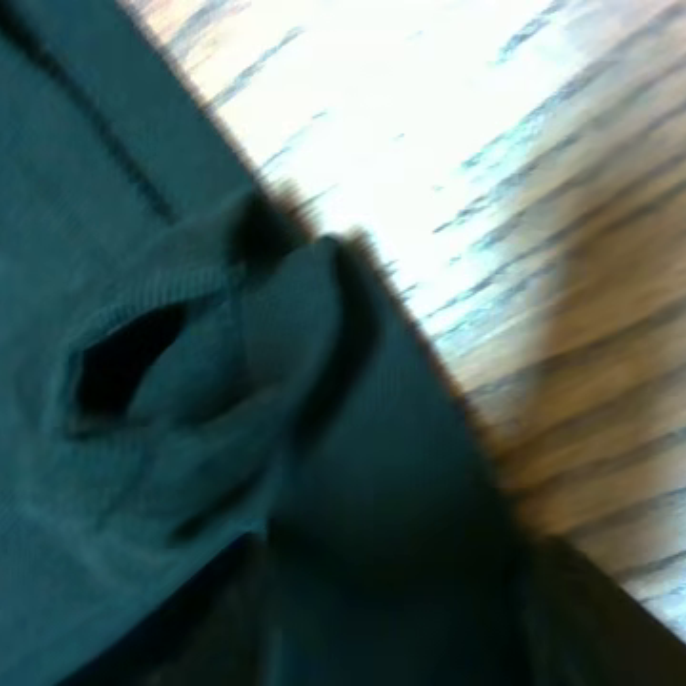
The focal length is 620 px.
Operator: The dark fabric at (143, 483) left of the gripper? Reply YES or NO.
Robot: YES
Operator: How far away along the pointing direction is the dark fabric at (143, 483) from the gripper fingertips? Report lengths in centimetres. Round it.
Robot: 1 cm
